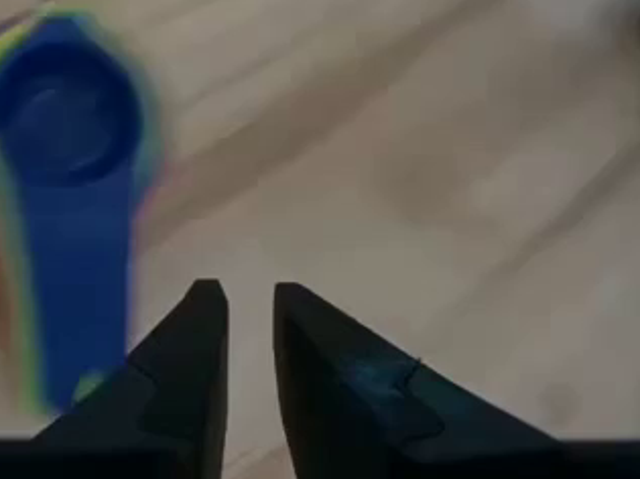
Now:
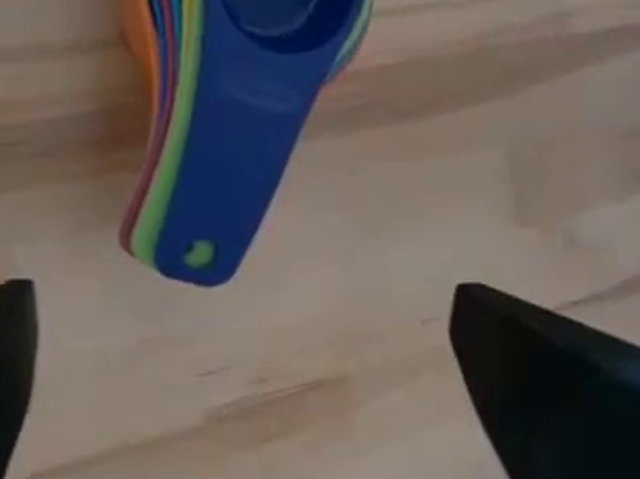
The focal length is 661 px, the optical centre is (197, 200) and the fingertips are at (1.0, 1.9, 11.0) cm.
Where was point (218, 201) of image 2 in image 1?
[84, 333]
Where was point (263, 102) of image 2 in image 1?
[87, 231]
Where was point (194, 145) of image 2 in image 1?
[45, 293]
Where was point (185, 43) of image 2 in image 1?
out of view
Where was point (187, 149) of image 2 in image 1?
[41, 298]
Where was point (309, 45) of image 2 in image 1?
[115, 164]
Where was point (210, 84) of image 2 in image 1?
[33, 235]
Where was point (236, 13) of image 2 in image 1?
[41, 161]
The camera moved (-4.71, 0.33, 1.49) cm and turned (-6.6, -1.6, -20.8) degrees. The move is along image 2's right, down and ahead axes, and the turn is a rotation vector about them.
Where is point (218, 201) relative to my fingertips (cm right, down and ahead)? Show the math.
In image 1: (84, 333)
Lens distortion: small
With the camera's turn undone = (84, 333) rotated by (6.6, 1.6, 20.8) degrees = (78, 212)
Shift in x = 78 - 218 = -140 px
Pixels from centre = 78 - 197 = -119 px
Depth = (focal length * move right - pixels from centre * move ahead) / shift = (661 * (-4.71) - (-119) * 1.49) / (-140) = (-3113.31 - (-177.31)) / (-140) = -2936 / (-140) = 21.0 cm
Right of the camera = (x - centre x) * depth / focal length = (218 - 197) * 21.0 / 661 = 0.7 cm
Down from the camera = (y - centre y) * depth / focal length = (201 - 200) * 21.0 / 661 = 0.0 cm
From the fingertips = (right, down, depth) - fingertips = (0.7, 0.0, 21.0) - (1.0, 1.9, 11.0) = (-0.3, -1.9, 10.0) cm
Would closing now pinch that exact spot? no
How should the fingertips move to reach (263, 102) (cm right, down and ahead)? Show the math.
In image 1: (87, 231)
Lens distortion: small
With the camera's turn undone = (87, 231) rotated by (6.6, 1.6, 20.8) degrees = (115, 119)
Shift in x = 115 - 263 = -148 px
Pixels from centre = 115 - 197 = -82 px
Depth = (focal length * move right - pixels from centre * move ahead) / shift = (661 * (-4.71) - (-82) * 1.49) / (-148) = (-3113.31 - (-122.18)) / (-148) = -2991.13 / (-148) = 20.2 cm
Right of the camera = (x - centre x) * depth / focal length = (263 - 197) * 20.2 / 661 = 2.0 cm
Down from the camera = (y - centre y) * depth / focal length = (102 - 200) * 20.2 / 661 = -3.0 cm
From the fingertips = (right, down, depth) - fingertips = (2.0, -3.0, 20.2) - (1.0, 1.9, 11.0) = (1.0, -4.9, 9.2) cm
Would closing now pinch that exact spot? no
